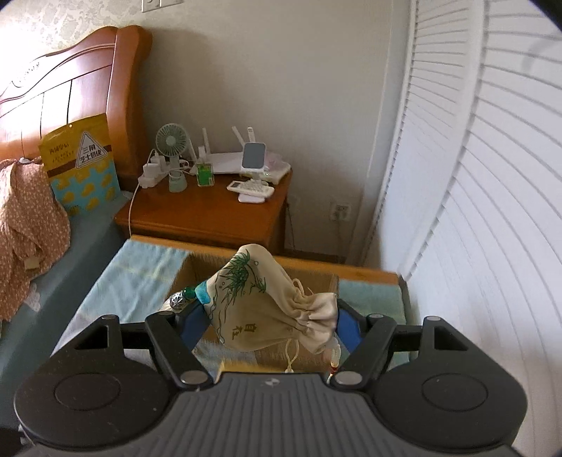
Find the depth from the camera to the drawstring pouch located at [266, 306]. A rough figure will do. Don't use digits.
thirteen centimetres
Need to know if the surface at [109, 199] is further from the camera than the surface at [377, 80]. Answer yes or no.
yes
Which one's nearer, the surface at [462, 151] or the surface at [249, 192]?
the surface at [462, 151]
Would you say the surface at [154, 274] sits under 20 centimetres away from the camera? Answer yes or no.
no
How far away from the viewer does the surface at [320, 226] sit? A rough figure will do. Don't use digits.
one hundred seven centimetres
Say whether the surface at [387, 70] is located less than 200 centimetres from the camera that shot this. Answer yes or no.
yes
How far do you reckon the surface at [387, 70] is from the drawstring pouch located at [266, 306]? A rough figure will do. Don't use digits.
eighty-three centimetres
